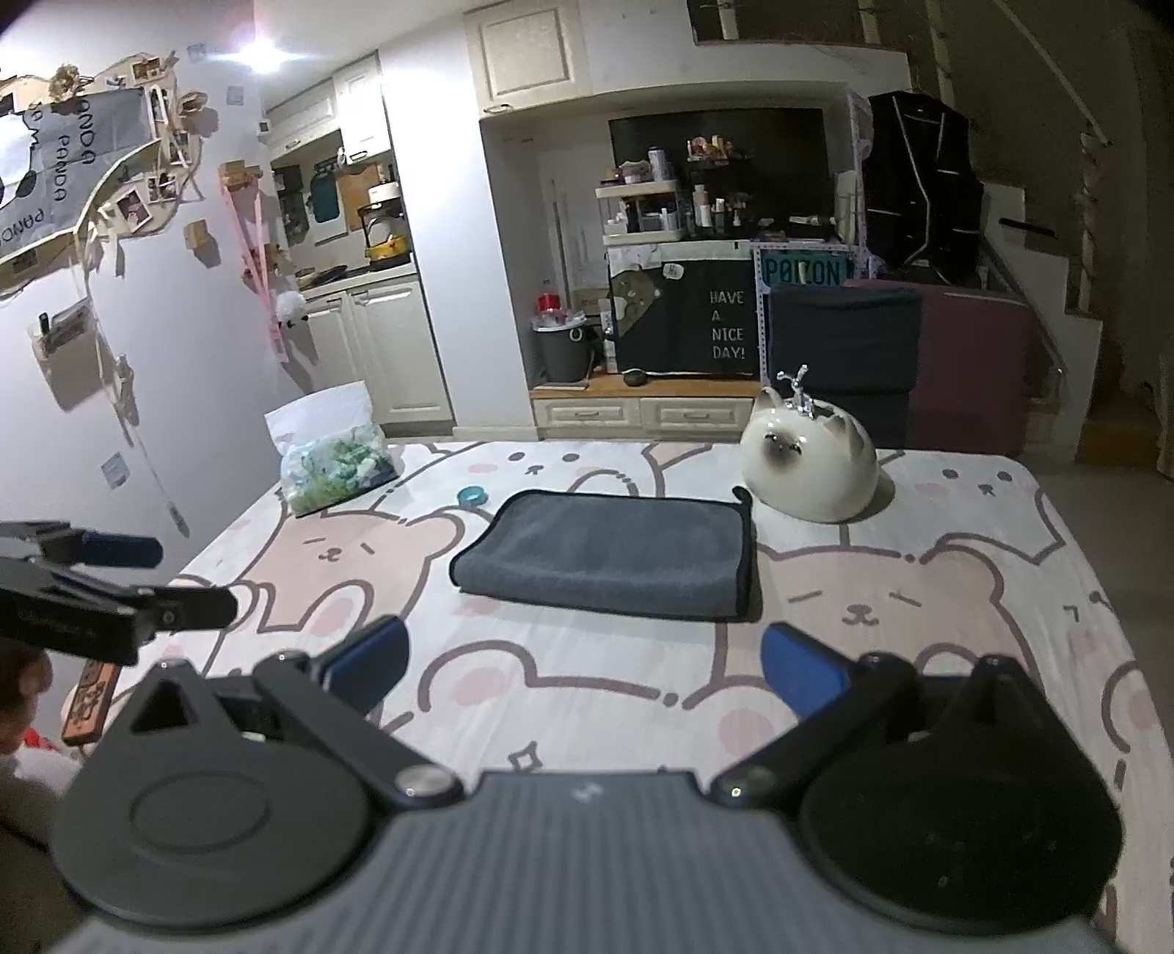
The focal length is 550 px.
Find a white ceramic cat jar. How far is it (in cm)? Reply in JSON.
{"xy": [808, 459], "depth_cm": 55.2}
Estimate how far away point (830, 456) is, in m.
0.54
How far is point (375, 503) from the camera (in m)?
0.76
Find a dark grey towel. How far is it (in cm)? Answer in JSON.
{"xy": [670, 558], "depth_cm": 55.1}
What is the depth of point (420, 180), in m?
2.01
